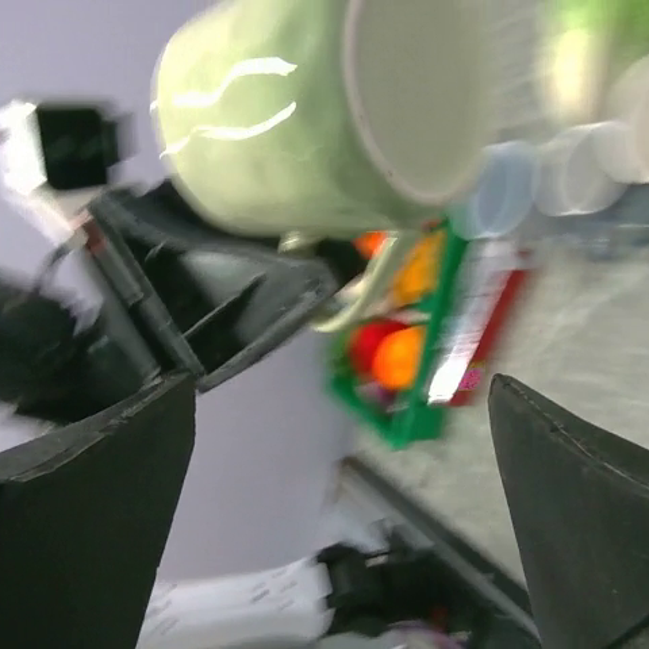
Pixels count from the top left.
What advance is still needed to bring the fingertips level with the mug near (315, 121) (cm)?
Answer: 5.0 cm
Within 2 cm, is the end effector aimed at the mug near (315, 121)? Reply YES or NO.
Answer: NO
